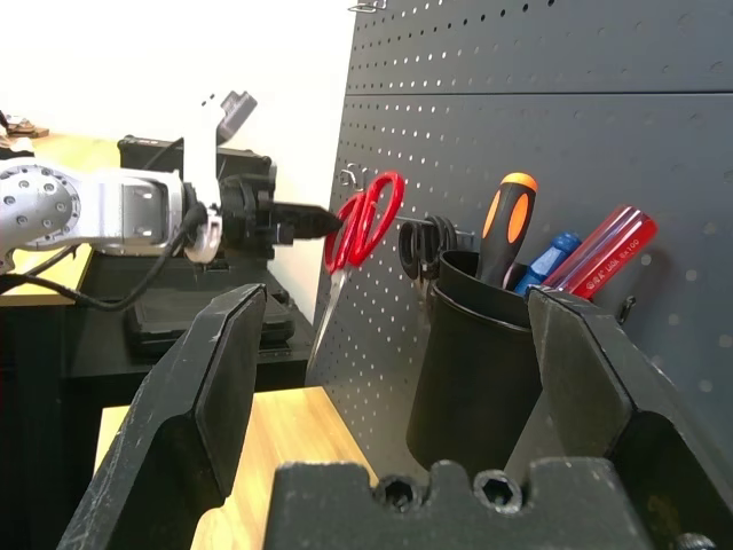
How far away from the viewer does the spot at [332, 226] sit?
~0.393 m
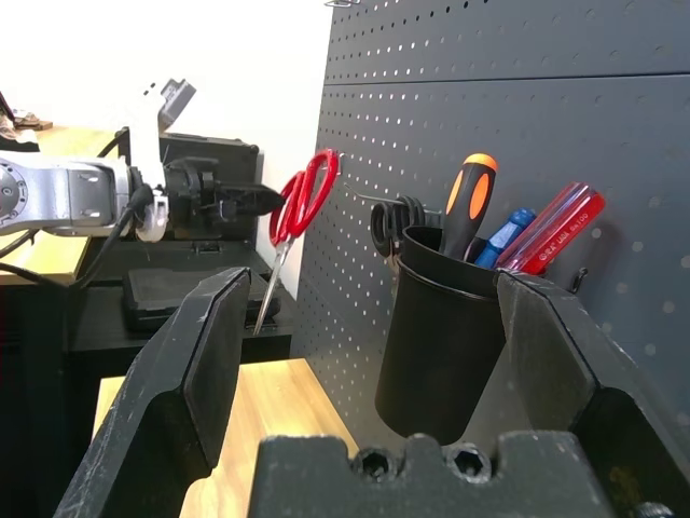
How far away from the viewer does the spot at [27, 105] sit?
~1.691 m
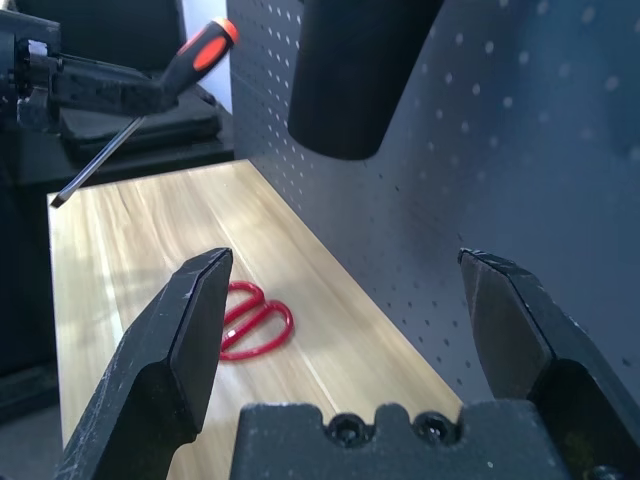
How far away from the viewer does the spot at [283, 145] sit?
~0.521 m
